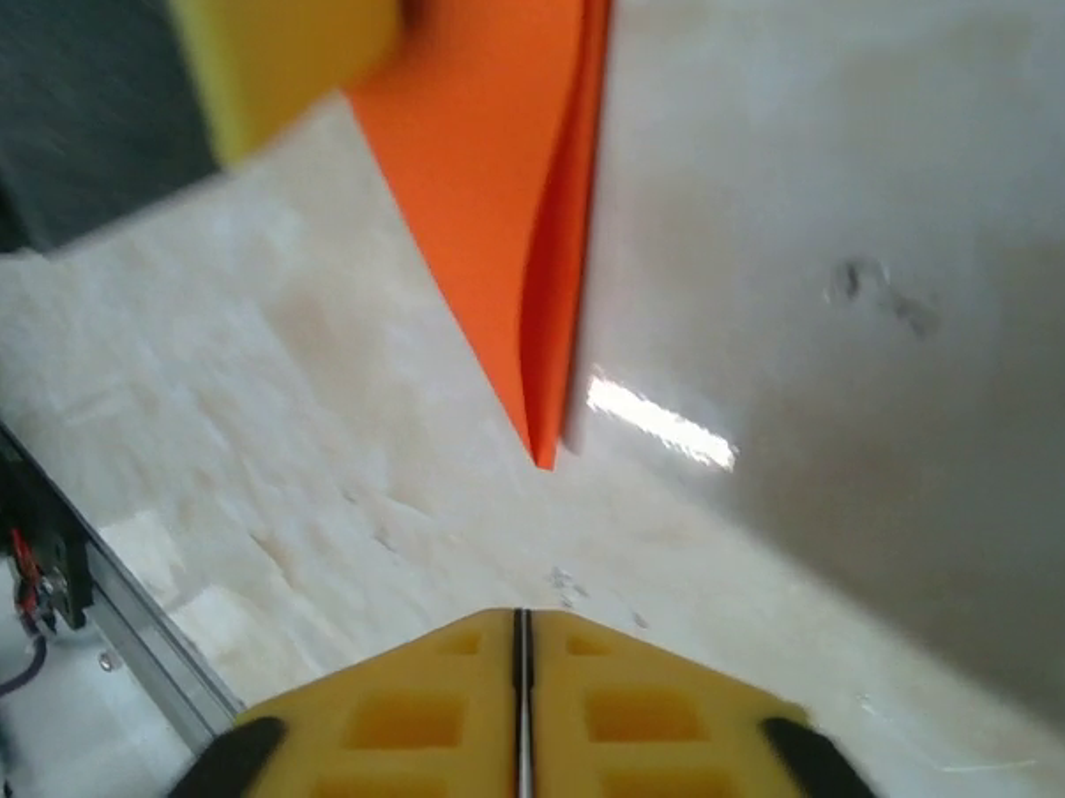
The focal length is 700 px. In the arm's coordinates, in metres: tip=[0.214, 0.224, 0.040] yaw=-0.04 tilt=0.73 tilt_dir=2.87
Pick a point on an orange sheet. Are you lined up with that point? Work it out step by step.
Orange sheet: pixel (477, 122)
Where the gripper would land if it went straight down: (659, 545)
Error right in the image ≈ -0.038 m
Error up in the image ≈ 0.069 m
Image right, in the arm's axes = (cos(yaw), sin(yaw)) = (cos(-0.04), sin(-0.04)) = (0.999, -0.040)
Image up, in the arm's axes = (-sin(yaw), cos(yaw)) = (0.040, 0.999)
Move = error right × image right + error up × image up = -0.038 × (0.999, -0.040) + 0.069 × (0.040, 0.999) = (-0.035, 0.070) m
New position = tip + move = (0.214, 0.224) + (-0.035, 0.070) = (0.179, 0.294) m
Length of the move = √((-0.035)² + 0.070²) = 0.078 m
Lined up (within 0.02 m)? 0.078 ≥ 0.02, so no
